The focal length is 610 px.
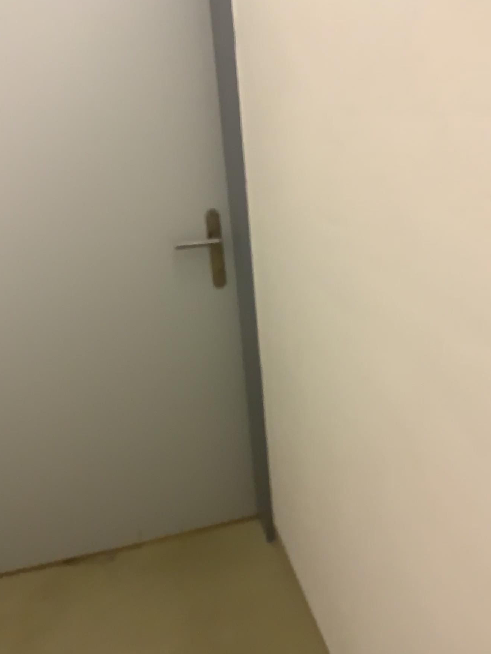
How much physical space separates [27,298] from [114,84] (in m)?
0.62

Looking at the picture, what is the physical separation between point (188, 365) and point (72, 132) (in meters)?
0.75

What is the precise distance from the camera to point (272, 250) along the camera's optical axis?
143cm

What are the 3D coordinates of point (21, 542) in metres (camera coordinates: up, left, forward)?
(-0.69, 0.71, 1.95)

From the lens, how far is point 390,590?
1.03 meters

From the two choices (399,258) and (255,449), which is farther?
(255,449)

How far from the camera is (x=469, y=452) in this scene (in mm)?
703

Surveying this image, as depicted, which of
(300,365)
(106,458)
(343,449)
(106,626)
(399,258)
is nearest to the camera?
(399,258)

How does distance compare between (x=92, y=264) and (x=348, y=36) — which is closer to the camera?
(x=348, y=36)

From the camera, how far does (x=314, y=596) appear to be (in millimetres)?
1601

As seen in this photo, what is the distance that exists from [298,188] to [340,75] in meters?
0.30

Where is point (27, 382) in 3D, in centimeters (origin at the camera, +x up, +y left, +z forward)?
(-16, 63, 177)

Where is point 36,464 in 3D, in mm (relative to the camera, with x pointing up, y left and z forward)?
(-419, 640, 1865)

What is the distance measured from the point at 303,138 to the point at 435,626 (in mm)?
829

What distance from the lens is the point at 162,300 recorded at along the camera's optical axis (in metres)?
1.77

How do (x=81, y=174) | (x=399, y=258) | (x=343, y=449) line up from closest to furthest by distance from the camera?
(x=399, y=258), (x=343, y=449), (x=81, y=174)

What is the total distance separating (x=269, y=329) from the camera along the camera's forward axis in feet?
5.12

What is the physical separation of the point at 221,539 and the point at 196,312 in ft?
2.61

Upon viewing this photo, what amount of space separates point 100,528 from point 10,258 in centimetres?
93

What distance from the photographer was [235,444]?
2.01 meters

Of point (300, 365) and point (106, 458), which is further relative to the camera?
point (106, 458)

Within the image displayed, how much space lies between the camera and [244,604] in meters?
1.78

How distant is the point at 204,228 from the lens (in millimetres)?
1717
